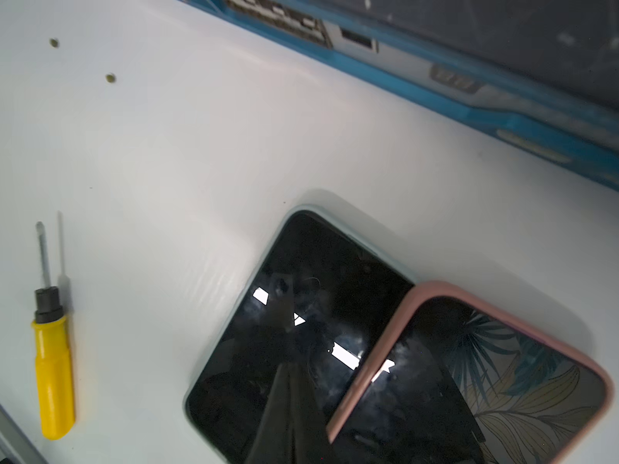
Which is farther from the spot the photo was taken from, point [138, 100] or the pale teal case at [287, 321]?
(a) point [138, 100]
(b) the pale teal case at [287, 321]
a
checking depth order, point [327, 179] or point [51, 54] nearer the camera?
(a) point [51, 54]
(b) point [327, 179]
b
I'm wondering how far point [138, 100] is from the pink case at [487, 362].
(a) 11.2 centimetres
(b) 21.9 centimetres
b
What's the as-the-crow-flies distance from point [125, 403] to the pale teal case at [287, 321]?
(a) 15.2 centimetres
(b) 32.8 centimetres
a
